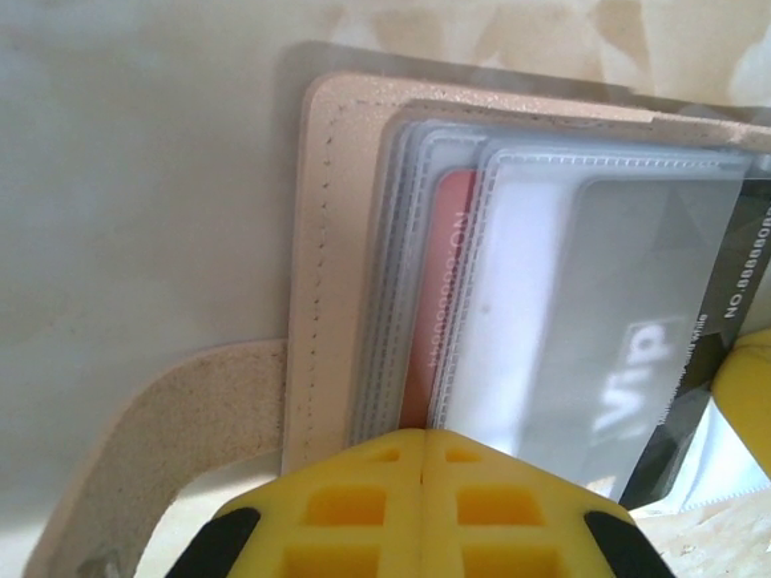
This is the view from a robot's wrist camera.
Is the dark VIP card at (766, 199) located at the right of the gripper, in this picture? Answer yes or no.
yes
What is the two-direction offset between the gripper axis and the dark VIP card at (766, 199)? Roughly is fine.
right 7 centimetres, then up 4 centimetres
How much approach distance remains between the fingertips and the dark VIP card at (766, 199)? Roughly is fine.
around 3 centimetres
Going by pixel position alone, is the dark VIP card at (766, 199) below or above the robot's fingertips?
above
